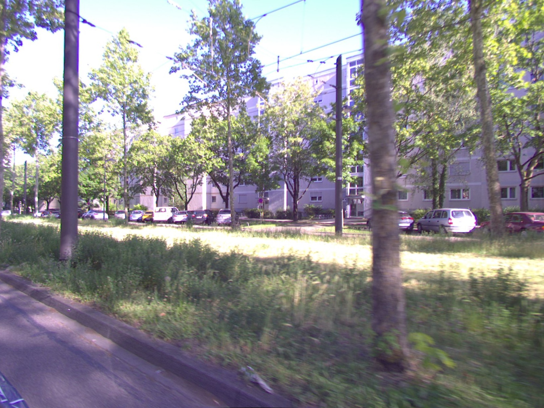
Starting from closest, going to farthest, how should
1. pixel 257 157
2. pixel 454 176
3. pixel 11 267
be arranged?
1. pixel 11 267
2. pixel 257 157
3. pixel 454 176

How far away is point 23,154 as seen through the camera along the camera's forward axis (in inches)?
2087

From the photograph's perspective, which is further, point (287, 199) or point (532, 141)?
point (287, 199)

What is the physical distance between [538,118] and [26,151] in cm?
6325

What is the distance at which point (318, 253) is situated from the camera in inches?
395

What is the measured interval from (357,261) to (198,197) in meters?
54.9

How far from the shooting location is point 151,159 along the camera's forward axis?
47882 millimetres

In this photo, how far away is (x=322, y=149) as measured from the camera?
26207mm

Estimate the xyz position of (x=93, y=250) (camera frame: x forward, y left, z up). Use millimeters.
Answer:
(7200, 3872, -977)

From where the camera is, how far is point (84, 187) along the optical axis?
54.7m

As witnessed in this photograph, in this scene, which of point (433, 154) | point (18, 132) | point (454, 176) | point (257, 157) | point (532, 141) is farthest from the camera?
point (18, 132)

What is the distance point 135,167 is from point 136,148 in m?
2.76

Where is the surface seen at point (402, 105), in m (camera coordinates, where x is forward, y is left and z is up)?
(2.83, -1.07, 0.79)

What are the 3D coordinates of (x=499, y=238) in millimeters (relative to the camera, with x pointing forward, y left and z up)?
(11637, -7583, -1105)

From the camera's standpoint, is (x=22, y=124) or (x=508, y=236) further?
(x=22, y=124)

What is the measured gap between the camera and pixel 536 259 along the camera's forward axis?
906 centimetres

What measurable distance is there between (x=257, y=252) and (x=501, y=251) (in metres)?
6.96

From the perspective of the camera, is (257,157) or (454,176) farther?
(454,176)

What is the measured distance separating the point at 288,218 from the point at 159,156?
18.8 m

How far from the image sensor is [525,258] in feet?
30.2

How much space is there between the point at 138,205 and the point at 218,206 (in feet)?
85.8

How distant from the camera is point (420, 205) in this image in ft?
132

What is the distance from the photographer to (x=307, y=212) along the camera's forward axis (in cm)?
4077
